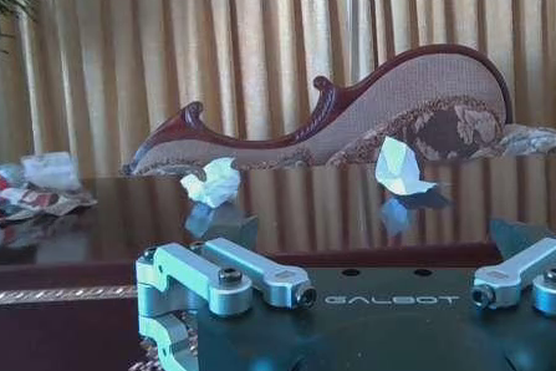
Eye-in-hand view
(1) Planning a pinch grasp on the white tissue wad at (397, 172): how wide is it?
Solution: 8.8 cm
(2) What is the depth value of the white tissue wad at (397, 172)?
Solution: 71.6 cm
